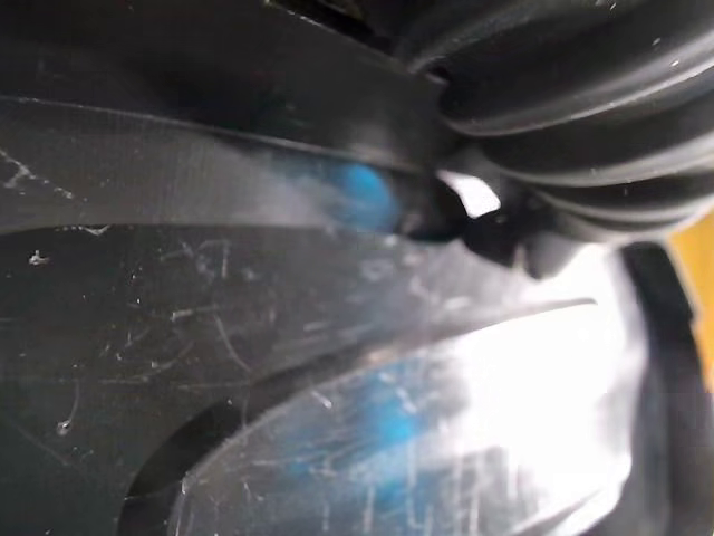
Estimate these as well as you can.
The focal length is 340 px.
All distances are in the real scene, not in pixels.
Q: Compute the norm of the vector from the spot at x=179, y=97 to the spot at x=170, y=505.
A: 10.7 centimeters
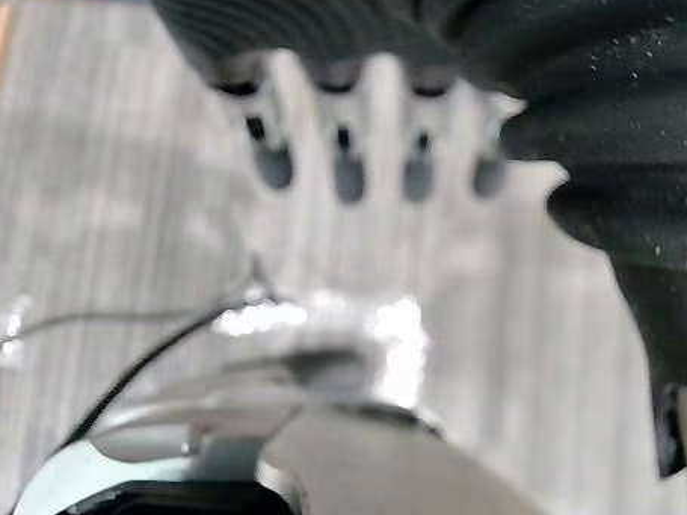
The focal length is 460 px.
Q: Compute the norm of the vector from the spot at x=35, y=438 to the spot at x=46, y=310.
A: 15.8 centimeters
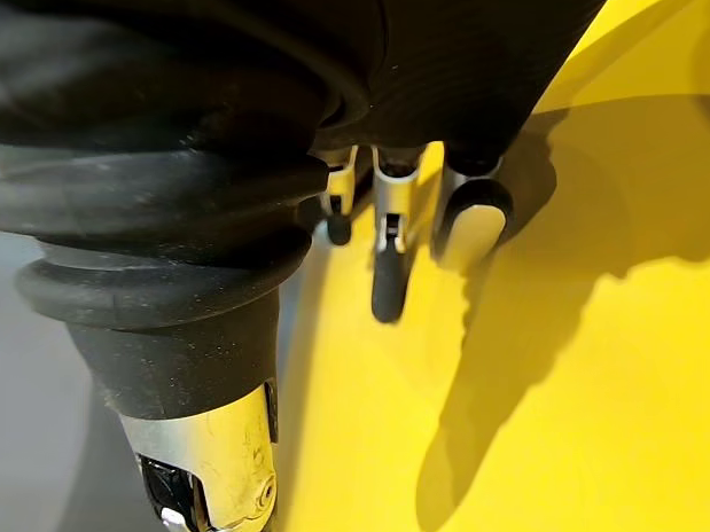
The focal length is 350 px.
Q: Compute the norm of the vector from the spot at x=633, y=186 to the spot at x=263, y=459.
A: 14.6 centimeters
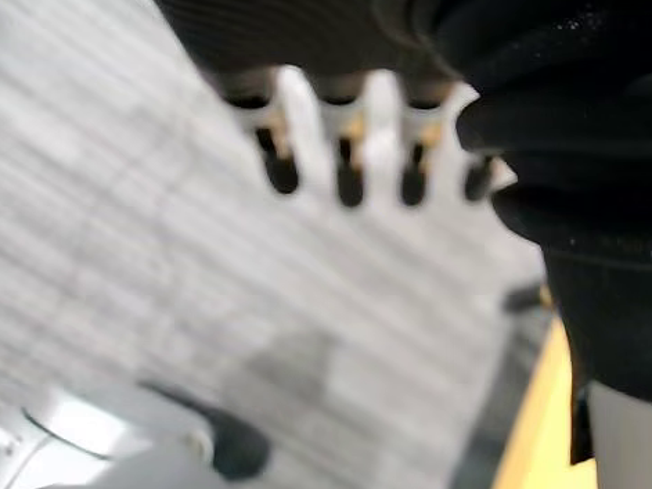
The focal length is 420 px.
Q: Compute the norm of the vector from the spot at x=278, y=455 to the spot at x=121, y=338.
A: 24.3 centimeters
